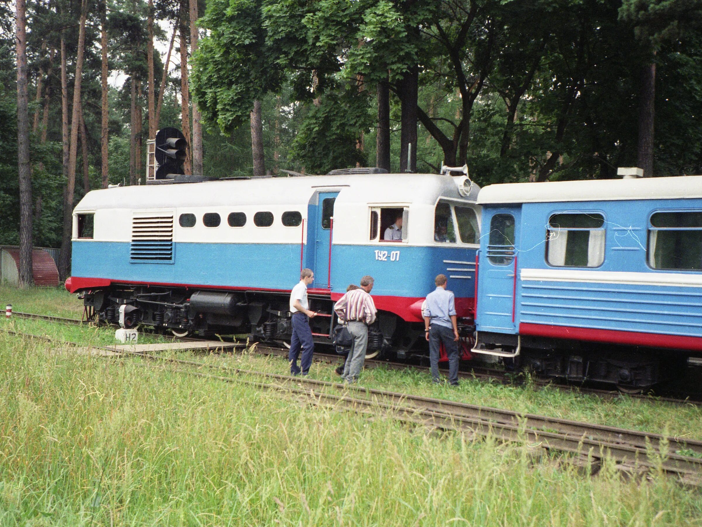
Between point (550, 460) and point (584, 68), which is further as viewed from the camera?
point (584, 68)

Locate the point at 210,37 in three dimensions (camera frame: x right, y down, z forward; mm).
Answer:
(-3950, -6378, 19360)

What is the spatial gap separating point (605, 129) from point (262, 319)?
1145 cm

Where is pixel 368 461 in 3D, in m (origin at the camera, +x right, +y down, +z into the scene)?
(0.13, 1.49, 5.17)

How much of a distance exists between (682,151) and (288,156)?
12126mm

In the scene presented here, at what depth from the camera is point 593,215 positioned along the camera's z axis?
10216mm

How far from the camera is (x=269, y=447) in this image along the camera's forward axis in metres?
5.77

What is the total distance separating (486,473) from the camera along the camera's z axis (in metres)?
4.50

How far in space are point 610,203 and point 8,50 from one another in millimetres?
39589

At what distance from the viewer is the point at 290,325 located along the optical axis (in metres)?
13.8

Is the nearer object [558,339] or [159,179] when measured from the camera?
[558,339]

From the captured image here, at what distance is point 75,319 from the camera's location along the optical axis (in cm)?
1881

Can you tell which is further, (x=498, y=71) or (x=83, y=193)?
(x=83, y=193)

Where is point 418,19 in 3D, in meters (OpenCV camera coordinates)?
(1.60, -5.78, 16.22)

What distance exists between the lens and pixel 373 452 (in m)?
5.57

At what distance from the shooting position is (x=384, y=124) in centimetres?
1980

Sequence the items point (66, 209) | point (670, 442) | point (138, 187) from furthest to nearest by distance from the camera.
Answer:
point (66, 209) > point (138, 187) > point (670, 442)

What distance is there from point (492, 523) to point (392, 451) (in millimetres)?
1029

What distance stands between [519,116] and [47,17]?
25.1m

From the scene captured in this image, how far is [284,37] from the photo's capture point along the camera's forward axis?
17646 millimetres

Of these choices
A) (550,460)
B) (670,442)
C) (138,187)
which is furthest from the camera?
(138,187)

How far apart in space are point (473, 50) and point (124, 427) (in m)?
18.8

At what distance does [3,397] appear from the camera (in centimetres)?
664
